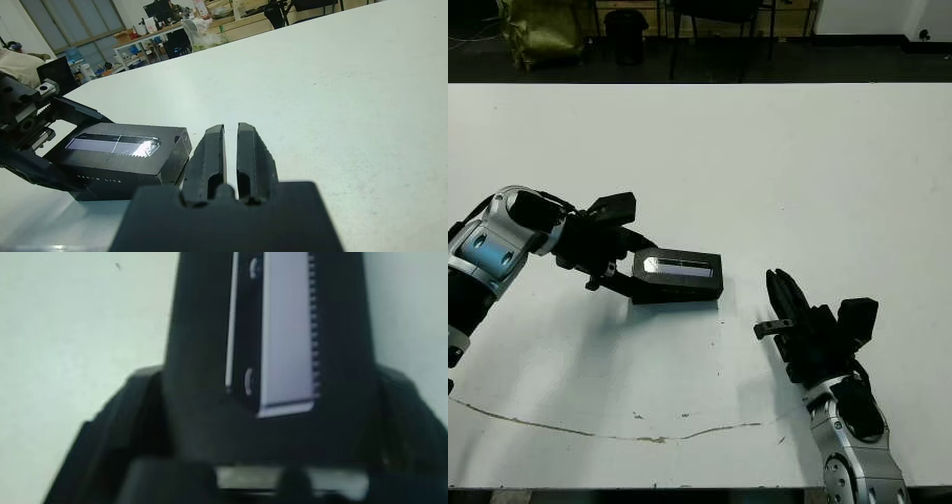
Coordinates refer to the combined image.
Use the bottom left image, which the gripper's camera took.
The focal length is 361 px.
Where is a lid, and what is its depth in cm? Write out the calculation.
Position in the image: (266, 302)
Edge pixels: (173, 305), (366, 305)
Span in pixels = 366 - 173 = 193 px
Physical span ≈ 5.5 cm
Distance from the camera = focal length × physical span / span in pixels = 361 × 5.5 / 193 = 10.3 cm
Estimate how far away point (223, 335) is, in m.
0.099
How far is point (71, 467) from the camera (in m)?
0.074
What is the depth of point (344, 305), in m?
0.101
